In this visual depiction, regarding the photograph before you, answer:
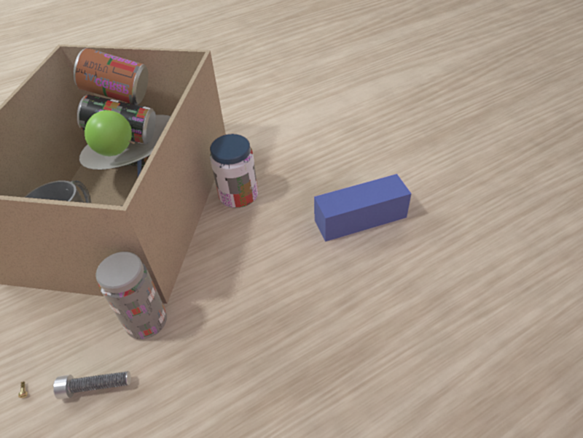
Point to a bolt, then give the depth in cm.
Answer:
(88, 383), 65.7 cm

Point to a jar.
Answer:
(131,295)

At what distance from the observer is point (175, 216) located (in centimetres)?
77.0

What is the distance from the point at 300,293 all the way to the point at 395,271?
0.531 feet

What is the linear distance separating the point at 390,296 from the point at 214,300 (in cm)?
28.1

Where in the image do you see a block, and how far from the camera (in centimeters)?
(361, 206), 80.3 centimeters

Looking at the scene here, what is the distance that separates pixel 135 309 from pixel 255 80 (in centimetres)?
72.3

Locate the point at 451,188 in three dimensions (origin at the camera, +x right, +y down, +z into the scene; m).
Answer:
(0.306, -0.058, 0.909)

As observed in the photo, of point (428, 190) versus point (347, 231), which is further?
point (428, 190)

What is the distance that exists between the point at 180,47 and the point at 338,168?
0.659m

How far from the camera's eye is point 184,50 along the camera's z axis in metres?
0.869

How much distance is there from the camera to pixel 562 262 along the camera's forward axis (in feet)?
2.571

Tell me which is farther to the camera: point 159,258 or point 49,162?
point 49,162

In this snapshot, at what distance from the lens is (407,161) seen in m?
0.966

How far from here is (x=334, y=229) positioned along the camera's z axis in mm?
820

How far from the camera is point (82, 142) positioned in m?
0.998

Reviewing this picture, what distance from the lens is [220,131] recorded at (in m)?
0.966

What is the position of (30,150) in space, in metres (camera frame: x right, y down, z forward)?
(-0.464, -0.122, 0.843)

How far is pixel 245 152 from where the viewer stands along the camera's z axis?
81.9cm

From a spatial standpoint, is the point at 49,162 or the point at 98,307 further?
the point at 49,162
